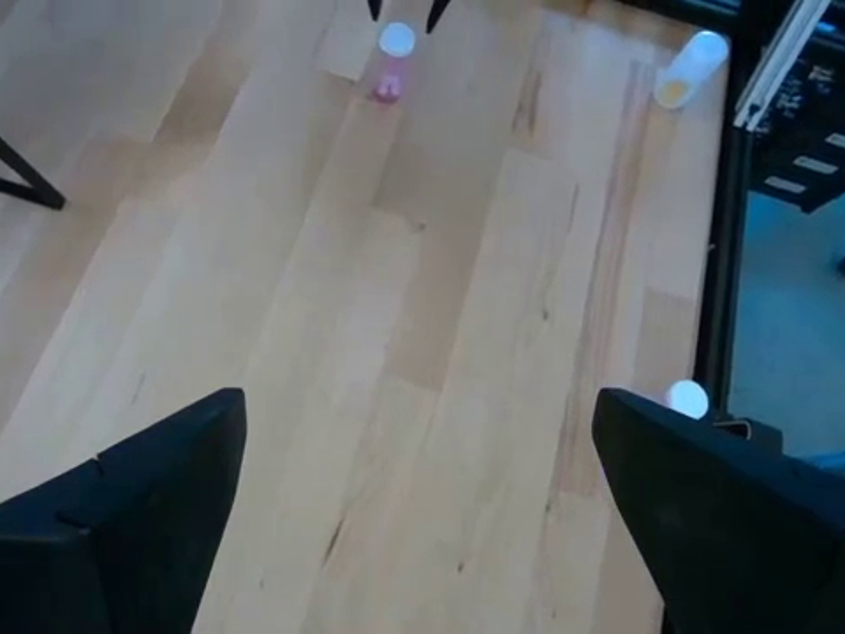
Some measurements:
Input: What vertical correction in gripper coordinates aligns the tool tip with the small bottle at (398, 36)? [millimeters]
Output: up by 114 millimeters
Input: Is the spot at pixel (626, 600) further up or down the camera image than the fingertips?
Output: down
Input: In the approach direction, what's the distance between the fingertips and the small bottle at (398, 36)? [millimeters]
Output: 397 millimeters
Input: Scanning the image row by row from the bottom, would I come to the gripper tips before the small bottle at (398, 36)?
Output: yes
